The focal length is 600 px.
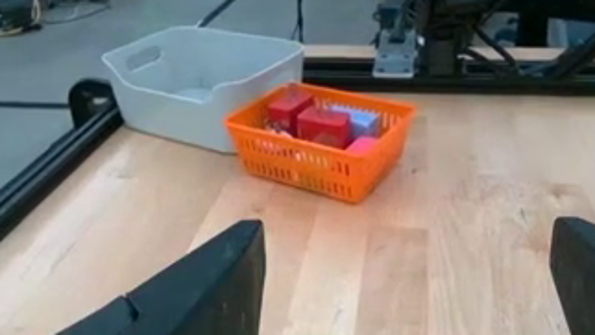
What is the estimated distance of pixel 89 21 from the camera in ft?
13.686

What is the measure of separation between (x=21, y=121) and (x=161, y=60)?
7.500 feet

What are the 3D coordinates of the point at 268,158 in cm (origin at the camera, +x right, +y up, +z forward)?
(-2.4, 0.9, 54.8)

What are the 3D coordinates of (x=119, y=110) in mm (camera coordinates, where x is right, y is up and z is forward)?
(-199, 65, 691)

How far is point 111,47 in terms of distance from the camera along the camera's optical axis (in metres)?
3.648

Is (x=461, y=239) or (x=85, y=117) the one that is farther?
(x=85, y=117)

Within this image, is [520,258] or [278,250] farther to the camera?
[278,250]

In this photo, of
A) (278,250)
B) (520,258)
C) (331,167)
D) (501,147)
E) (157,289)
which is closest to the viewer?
(157,289)

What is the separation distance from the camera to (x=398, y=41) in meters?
0.792

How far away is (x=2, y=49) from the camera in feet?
12.286

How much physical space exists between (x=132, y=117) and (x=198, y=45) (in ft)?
0.445

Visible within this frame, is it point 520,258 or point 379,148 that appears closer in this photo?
point 520,258

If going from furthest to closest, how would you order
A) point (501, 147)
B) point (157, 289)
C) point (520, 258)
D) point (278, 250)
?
point (501, 147)
point (278, 250)
point (520, 258)
point (157, 289)

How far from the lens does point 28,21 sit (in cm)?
413.8

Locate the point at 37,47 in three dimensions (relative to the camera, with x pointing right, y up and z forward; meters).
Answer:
(-1.567, 0.735, 3.741)

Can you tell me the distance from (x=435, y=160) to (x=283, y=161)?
15.1cm

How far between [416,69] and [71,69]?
2990 millimetres

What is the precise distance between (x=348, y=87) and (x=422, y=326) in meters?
0.400

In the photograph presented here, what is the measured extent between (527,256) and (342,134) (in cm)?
19.1

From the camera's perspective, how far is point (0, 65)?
3.464 metres

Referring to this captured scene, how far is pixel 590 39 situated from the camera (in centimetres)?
65.4

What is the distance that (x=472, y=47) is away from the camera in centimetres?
81.3

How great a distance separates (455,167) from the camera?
1.849 feet
